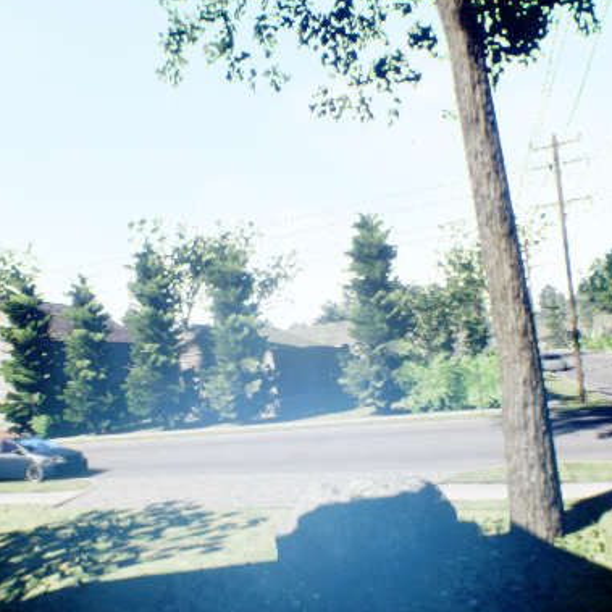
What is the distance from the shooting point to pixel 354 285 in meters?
28.7

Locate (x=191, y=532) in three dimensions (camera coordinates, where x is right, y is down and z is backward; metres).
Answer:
(-2.39, 4.72, -10.10)

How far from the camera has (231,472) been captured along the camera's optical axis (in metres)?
15.9

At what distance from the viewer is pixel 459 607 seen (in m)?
6.03

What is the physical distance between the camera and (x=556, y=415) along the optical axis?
20828mm

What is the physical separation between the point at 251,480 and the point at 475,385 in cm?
1462

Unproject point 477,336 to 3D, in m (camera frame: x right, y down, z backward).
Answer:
(18.33, 3.73, -56.77)

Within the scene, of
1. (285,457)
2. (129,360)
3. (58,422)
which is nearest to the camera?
(285,457)

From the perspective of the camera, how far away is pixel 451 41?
359 inches

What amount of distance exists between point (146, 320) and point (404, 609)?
28883mm

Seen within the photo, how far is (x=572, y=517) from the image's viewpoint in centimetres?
889

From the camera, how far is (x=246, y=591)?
7.01 meters

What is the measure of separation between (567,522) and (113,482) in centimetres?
1332

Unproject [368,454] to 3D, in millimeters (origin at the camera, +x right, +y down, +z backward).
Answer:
(2031, 4957, -16576)

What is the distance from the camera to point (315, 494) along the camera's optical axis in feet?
26.4

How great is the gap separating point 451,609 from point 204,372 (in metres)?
26.0

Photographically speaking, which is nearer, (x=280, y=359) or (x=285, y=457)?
(x=285, y=457)

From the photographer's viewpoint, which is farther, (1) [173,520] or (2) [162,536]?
(1) [173,520]

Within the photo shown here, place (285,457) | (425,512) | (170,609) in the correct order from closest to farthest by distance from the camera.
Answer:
(170,609) → (425,512) → (285,457)

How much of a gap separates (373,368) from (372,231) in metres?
7.14

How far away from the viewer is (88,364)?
1310 inches

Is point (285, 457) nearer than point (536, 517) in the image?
No

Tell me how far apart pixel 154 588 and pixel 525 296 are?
7.48 metres
